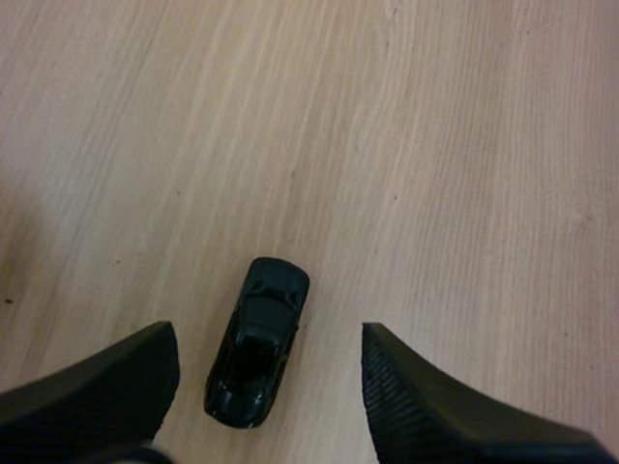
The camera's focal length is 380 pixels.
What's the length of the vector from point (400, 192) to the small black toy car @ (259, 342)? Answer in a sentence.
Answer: The straight-line distance between point (400, 192) and the small black toy car @ (259, 342) is 10 cm.
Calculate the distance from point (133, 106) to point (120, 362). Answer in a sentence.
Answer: The direct distance between point (133, 106) and point (120, 362) works out to 13 cm.
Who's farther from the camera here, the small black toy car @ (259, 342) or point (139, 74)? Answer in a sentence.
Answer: Of the small black toy car @ (259, 342) and point (139, 74), the one with the larger depth is point (139, 74).
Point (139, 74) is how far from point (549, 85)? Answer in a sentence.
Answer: Point (549, 85) and point (139, 74) are 23 cm apart.
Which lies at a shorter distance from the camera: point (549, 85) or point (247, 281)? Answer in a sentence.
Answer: Measured from the camera, the closer of point (549, 85) and point (247, 281) is point (247, 281).
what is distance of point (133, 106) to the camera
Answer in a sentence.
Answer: The distance from the camera to point (133, 106) comes out to 18 cm.
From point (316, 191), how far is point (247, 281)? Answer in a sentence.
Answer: The estimated distance from point (247, 281) to point (316, 191) is 6 cm.
